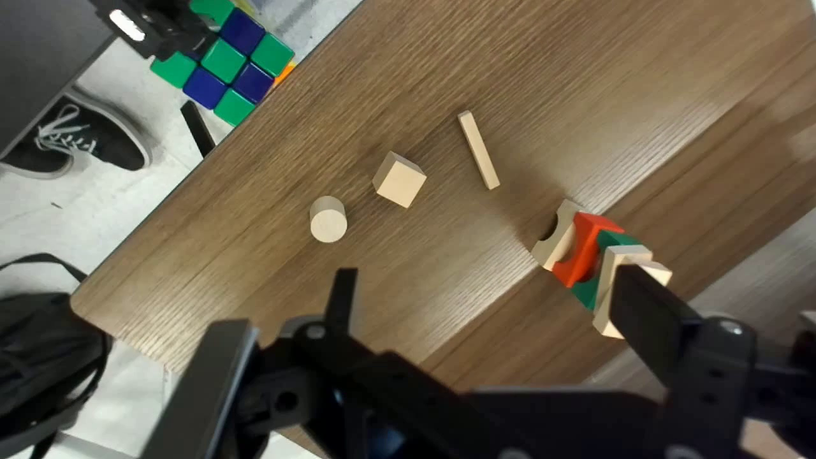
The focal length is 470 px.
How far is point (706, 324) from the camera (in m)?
0.112
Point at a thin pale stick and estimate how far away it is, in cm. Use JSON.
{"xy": [479, 151], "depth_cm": 38.8}
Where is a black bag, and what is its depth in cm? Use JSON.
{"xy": [39, 351], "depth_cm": 96.4}
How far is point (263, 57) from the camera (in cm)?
83.8
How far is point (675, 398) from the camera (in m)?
0.082
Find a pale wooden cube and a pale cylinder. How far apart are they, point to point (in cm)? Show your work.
Pale wooden cube: at (400, 181), depth ≈ 36.8 cm
Pale cylinder: at (329, 219), depth ≈ 36.8 cm
Difference in the image plane ≈ 6.4 cm
Depth difference = 36.8 − 36.8 = 0.0 cm
Distance = √(difference in the image plane² + depth difference²) = √(6.4² + 0.0²) = 6.4 cm
